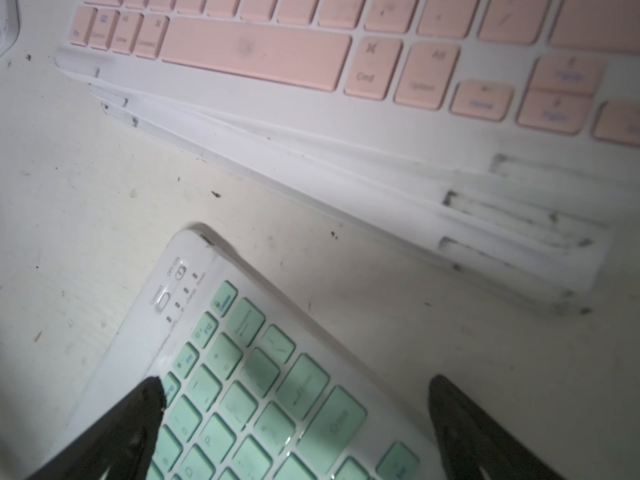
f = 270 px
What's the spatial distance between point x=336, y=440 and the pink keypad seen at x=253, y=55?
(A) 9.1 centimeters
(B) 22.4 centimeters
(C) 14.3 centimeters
(C) 14.3 centimeters
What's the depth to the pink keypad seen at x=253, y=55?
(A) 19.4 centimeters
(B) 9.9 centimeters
(B) 9.9 centimeters
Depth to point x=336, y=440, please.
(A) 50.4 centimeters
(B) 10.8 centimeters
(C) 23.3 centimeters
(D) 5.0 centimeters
(B) 10.8 centimeters
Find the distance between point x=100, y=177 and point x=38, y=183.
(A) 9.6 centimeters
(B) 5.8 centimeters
(B) 5.8 centimeters
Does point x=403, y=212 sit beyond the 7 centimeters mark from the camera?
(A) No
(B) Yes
(B) Yes
